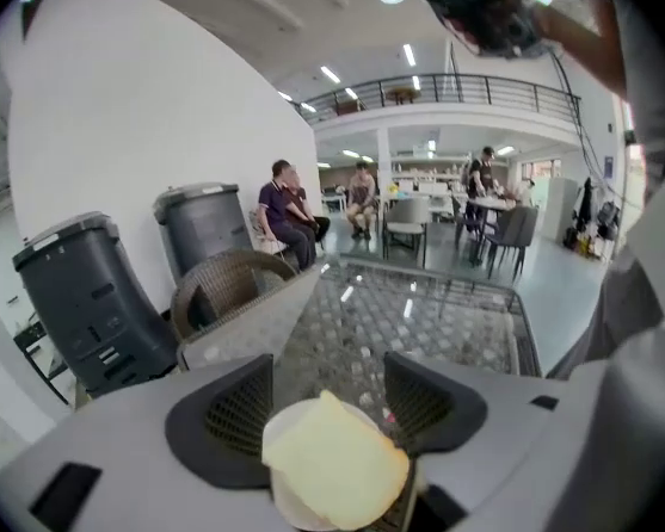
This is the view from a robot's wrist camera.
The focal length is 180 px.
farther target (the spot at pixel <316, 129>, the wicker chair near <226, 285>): The spot at pixel <316, 129>.
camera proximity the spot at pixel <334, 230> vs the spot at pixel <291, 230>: The spot at pixel <291, 230>.
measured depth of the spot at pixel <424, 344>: 0.3 metres.
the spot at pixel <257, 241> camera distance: 2.2 metres.
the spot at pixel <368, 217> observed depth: 3.4 metres.
